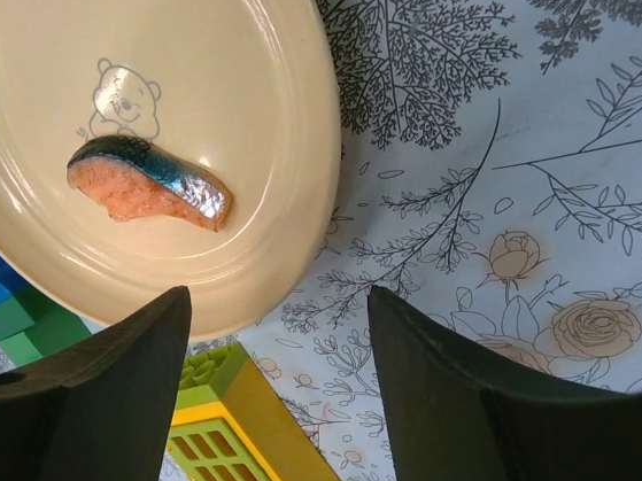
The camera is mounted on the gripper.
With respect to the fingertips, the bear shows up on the left side of the frame.
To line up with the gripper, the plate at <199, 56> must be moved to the right in this image.
